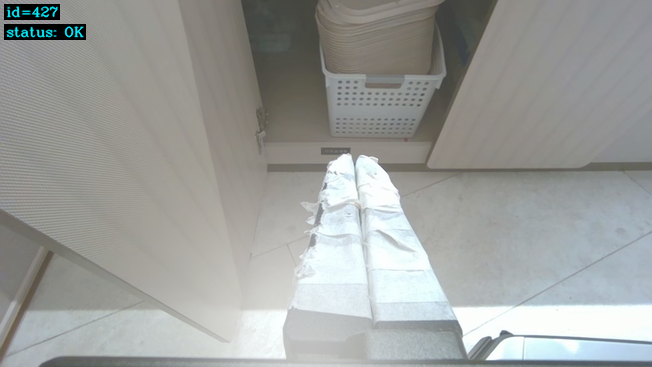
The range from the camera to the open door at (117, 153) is 250 mm.
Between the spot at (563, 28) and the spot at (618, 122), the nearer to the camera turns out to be the spot at (563, 28).
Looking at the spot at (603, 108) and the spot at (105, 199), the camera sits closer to the spot at (105, 199).
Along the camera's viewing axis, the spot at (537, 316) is 688 mm out.
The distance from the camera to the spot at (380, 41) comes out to 650 mm.
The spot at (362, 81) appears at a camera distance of 695 mm.
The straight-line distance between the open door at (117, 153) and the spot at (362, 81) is 541 mm.
